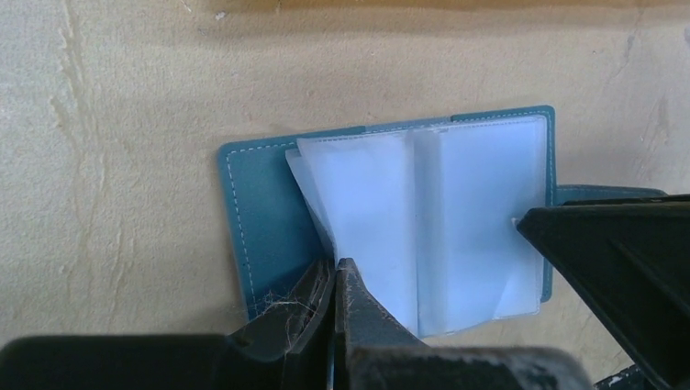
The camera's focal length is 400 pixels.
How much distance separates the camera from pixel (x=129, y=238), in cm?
12.6cm

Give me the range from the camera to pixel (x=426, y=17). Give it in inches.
6.5in

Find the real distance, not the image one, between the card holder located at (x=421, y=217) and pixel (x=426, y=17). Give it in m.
0.084m

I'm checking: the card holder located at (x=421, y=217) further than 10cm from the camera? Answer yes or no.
yes

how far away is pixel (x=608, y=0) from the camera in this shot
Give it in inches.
8.6in

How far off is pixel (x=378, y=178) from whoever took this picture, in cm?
15.9cm

